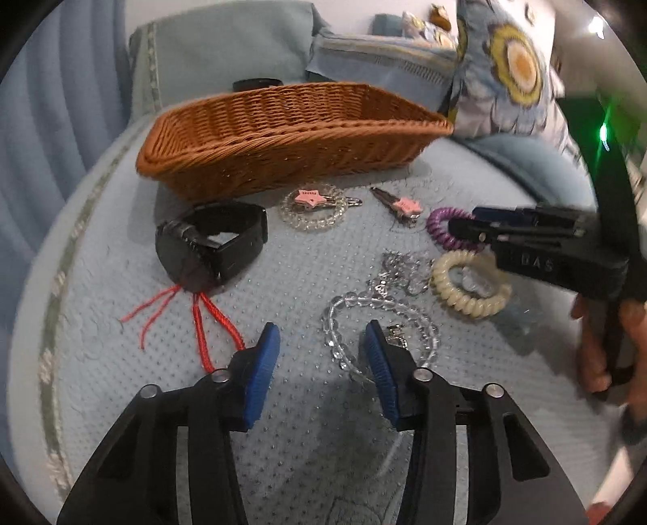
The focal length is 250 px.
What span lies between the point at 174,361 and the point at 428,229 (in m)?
0.194

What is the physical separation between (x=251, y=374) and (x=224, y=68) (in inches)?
42.37

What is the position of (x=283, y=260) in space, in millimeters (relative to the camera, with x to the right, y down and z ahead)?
(-26, -4, 157)

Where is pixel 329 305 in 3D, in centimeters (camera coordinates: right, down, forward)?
(0.4, 2.2, 13.8)

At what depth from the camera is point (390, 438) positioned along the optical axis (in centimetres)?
9.3

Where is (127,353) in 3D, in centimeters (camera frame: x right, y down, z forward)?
(-11.7, 5.2, 10.8)

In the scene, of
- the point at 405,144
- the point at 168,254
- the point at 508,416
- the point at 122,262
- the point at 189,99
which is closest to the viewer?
the point at 508,416

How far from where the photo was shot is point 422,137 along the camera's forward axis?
19.1 centimetres

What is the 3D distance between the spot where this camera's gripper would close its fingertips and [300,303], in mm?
20

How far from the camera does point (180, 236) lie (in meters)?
0.112

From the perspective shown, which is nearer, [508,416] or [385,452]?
[508,416]

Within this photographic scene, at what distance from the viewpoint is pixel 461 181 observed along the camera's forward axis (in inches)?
9.83

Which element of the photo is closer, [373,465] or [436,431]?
[436,431]

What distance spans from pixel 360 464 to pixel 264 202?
0.624 feet

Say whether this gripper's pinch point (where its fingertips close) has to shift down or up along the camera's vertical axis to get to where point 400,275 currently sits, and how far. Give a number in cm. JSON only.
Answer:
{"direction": "up", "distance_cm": 2.9}

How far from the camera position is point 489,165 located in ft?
1.105

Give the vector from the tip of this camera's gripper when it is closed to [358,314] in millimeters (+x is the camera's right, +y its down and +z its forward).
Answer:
(19, -8, 4)

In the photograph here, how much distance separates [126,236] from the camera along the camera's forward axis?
169 mm

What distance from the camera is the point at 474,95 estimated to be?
30.0 cm

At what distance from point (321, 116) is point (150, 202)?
0.245 metres

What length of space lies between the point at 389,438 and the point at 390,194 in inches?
7.25

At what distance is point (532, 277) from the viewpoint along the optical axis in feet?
0.313

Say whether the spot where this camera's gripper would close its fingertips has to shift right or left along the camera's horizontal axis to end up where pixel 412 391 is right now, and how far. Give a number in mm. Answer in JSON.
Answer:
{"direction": "right", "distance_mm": 29}

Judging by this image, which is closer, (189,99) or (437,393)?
(437,393)

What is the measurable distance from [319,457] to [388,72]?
730 mm

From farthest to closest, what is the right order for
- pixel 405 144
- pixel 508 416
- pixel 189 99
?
1. pixel 189 99
2. pixel 405 144
3. pixel 508 416

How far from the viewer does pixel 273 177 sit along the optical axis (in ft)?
0.616
